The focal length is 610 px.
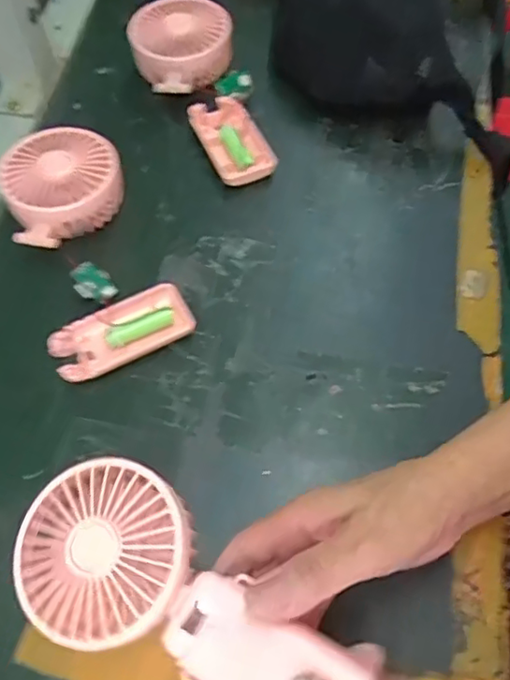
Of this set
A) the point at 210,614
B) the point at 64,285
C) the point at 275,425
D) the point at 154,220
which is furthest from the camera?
the point at 154,220

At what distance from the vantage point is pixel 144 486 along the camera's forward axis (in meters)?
0.30

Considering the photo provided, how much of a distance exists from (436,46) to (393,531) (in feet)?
1.35

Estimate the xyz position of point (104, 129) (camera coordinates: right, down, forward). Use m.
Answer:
(-0.136, -0.189, 0.553)

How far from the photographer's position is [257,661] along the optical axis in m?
0.26

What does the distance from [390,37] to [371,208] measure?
14.9 cm

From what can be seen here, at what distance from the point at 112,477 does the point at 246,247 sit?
234 millimetres

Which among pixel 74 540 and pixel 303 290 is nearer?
pixel 74 540

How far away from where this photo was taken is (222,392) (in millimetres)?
419

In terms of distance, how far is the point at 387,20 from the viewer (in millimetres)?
515

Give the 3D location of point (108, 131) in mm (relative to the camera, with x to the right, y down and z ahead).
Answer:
(-132, -187, 552)

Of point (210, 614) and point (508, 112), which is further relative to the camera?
point (508, 112)

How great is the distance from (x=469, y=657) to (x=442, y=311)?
0.747 ft

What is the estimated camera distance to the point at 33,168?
0.47 m

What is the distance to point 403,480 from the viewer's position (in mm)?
291

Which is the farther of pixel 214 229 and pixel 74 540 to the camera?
pixel 214 229

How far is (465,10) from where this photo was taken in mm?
632

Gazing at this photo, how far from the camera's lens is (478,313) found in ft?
1.45

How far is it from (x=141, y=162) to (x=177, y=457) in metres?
0.27

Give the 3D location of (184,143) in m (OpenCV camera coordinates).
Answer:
(-0.060, -0.168, 0.527)

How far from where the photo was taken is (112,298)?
0.45 meters

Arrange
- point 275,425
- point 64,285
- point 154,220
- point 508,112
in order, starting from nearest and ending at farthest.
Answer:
point 275,425 < point 64,285 < point 154,220 < point 508,112

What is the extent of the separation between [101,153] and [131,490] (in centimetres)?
28.8
